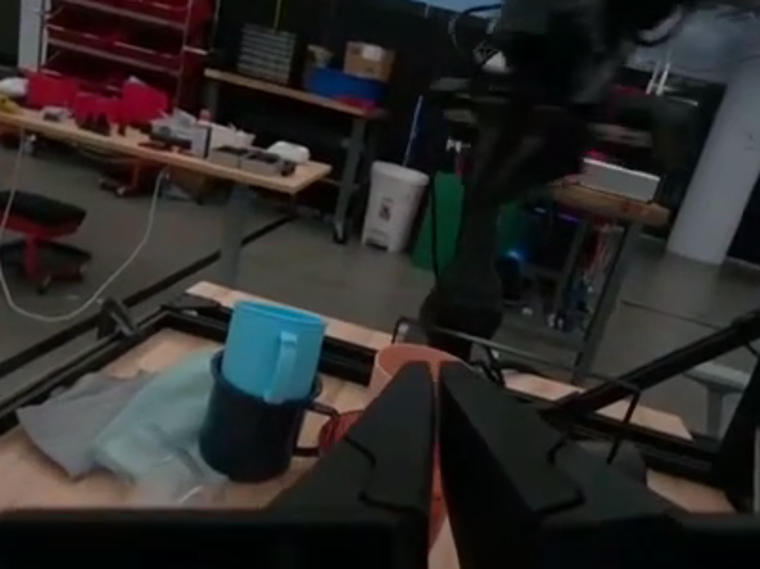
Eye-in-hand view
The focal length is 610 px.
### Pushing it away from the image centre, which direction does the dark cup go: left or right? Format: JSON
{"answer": "left"}

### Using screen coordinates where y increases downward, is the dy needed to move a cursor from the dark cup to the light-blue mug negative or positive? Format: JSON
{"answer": "negative"}

